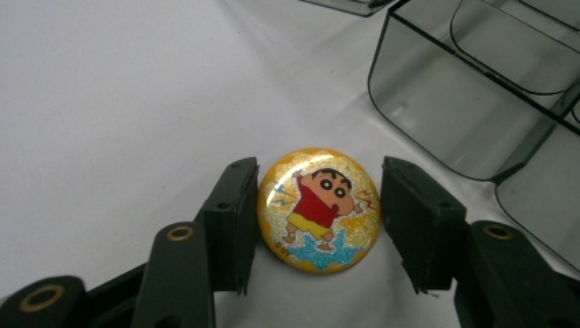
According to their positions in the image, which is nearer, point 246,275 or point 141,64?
point 246,275

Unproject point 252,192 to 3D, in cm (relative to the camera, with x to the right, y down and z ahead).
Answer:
(-1.1, 0.8, 8.5)

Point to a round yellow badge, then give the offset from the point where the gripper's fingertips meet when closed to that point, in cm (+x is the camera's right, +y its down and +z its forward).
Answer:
(318, 209), offset (-0.1, 0.6, -2.6)

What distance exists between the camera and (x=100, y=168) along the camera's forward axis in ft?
0.385

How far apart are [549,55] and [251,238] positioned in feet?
0.563

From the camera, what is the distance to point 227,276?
0.071m

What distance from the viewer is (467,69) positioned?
0.085 metres

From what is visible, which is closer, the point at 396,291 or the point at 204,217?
the point at 204,217

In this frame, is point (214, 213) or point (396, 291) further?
point (396, 291)

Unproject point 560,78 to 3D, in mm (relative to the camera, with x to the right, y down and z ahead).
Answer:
(128, -41, 140)

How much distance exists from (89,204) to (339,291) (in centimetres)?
9.7

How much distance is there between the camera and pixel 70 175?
11.6 centimetres

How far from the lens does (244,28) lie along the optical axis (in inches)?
6.09

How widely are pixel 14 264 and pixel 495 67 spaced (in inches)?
8.46

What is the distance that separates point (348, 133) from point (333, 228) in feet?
0.173

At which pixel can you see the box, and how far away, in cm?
[443,116], 10.4 cm

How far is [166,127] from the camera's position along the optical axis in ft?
0.415

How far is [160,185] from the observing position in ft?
0.376

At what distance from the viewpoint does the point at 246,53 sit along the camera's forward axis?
5.76 inches
